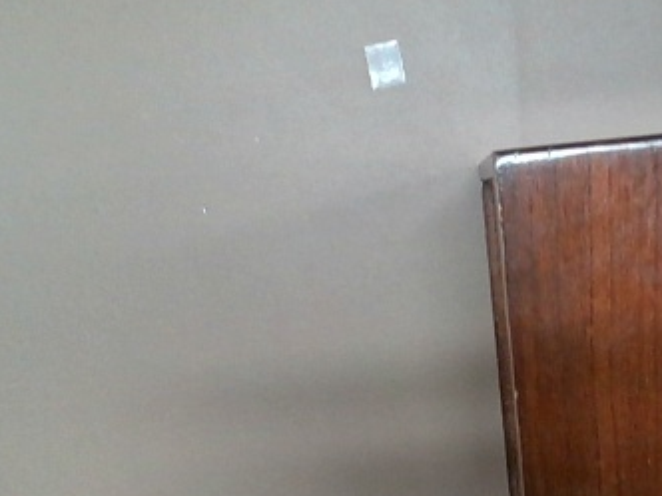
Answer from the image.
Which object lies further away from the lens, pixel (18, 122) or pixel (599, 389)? pixel (18, 122)
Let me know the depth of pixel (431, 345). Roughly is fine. 57 cm
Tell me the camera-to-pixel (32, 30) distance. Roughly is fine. 59 cm
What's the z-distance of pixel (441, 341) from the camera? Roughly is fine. 57 cm
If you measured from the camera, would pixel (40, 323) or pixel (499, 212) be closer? pixel (499, 212)
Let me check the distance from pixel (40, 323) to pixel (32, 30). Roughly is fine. 21 cm
